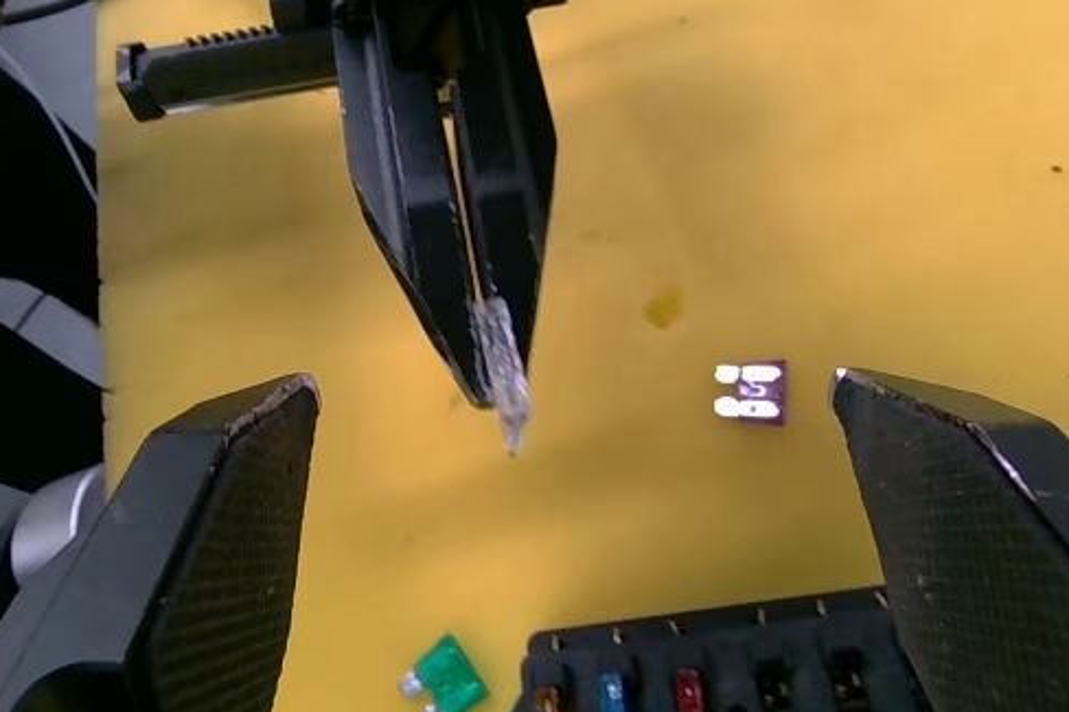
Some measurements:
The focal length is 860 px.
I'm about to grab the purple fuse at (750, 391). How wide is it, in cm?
1.6 centimetres
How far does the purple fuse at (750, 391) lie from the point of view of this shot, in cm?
22.7 centimetres
